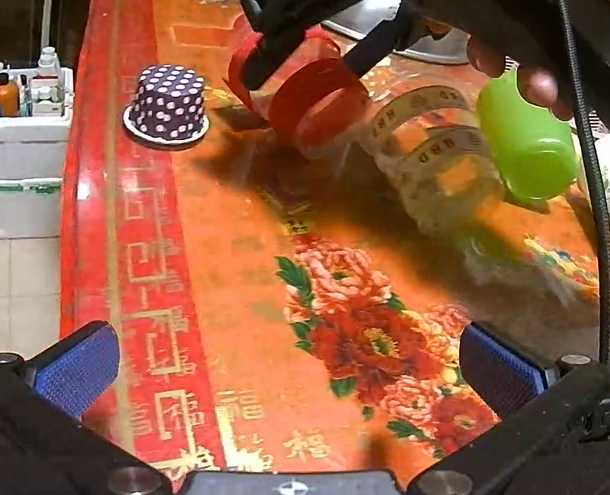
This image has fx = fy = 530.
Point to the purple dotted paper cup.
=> (166,105)
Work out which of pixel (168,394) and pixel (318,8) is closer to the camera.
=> pixel (168,394)
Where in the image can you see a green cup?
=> (526,136)
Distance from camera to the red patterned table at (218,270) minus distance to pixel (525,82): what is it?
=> ~3.4 cm
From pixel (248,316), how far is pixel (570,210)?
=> ~28.5 cm
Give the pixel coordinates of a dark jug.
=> no dark jug visible
